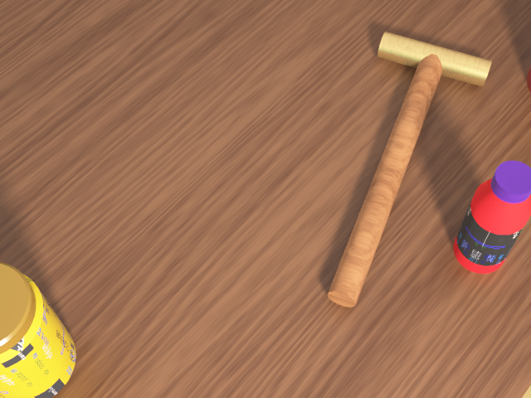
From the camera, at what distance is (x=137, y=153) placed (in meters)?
0.71

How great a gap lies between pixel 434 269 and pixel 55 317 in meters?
0.32

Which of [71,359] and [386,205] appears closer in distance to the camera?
[71,359]

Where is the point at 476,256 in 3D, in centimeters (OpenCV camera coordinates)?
(17.6, 4.8, 61.5)

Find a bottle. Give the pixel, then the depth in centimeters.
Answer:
(494,218), 56.5 centimeters

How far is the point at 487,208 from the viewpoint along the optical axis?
0.57 metres

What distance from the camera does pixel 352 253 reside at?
24.49 inches

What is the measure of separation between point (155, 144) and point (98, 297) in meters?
0.16

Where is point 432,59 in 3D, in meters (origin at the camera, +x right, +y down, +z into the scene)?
(0.166, -0.138, 0.731)

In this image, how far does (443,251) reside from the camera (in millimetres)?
648

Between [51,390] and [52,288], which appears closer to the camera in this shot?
[51,390]

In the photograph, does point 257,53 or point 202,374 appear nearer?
point 202,374

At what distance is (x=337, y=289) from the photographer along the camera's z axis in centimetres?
60.5

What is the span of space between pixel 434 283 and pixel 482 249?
5.4cm

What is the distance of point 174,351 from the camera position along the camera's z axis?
0.61 meters

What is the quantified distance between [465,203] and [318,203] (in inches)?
5.30

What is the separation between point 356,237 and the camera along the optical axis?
24.83 inches

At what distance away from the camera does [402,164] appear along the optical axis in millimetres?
671
